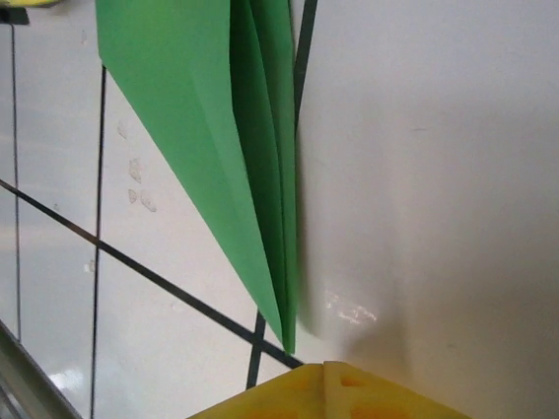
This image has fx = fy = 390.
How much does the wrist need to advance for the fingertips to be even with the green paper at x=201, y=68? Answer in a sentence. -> Measured along the approach axis, the fingertips are short of the green paper at x=201, y=68 by 5.2cm.
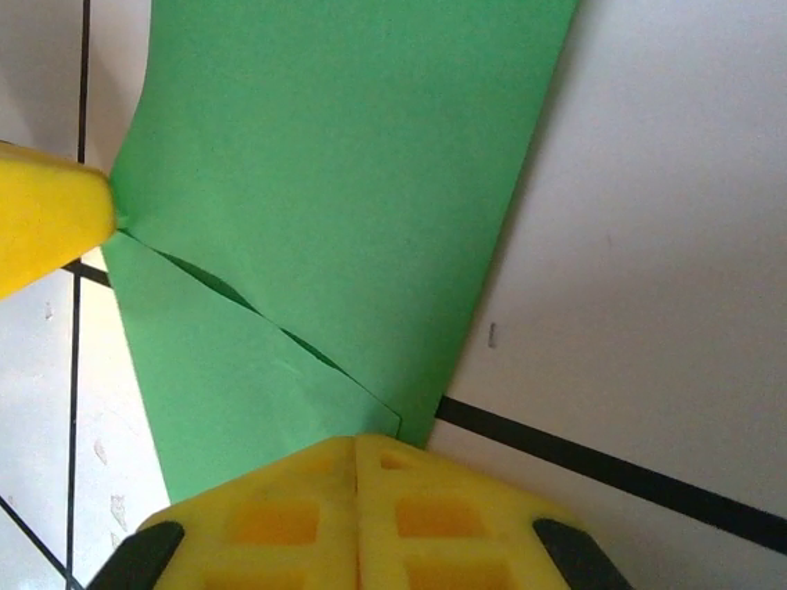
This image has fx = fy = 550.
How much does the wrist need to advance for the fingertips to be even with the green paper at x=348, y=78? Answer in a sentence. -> Measured along the approach axis, the fingertips are short of the green paper at x=348, y=78 by 2.9cm.
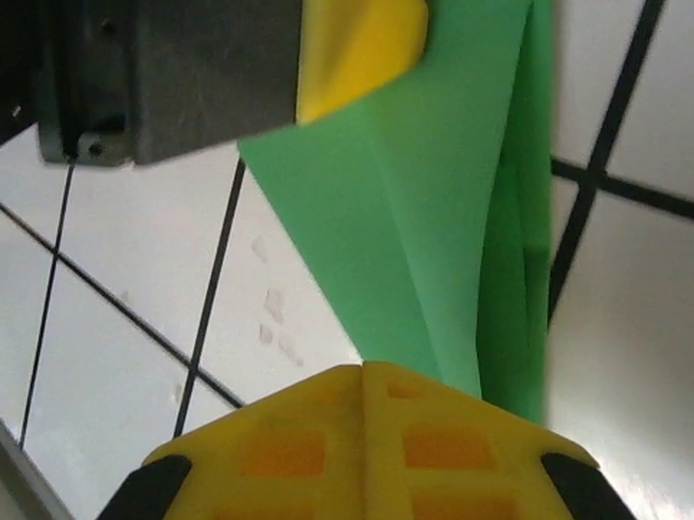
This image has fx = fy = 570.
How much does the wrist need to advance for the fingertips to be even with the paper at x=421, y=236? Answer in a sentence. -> Measured along the approach axis, the fingertips are short of the paper at x=421, y=236 by 5.0cm.
